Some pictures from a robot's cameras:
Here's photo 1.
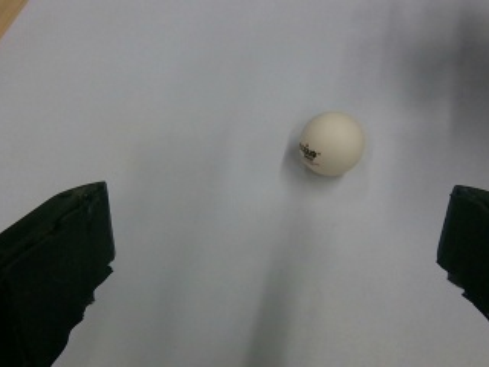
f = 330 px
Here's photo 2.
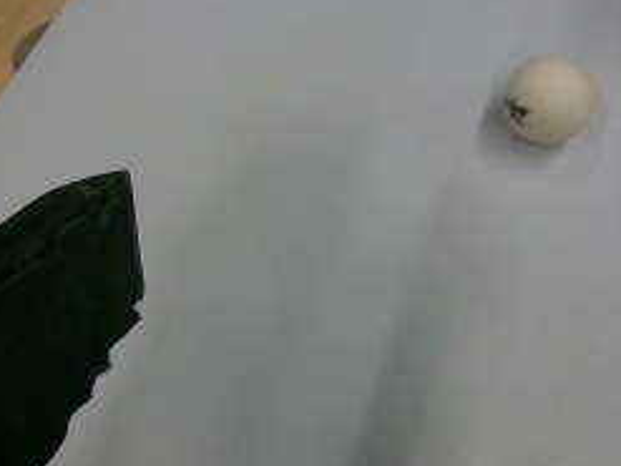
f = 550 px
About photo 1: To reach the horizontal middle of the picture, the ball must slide left.
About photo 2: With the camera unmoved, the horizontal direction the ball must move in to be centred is left.
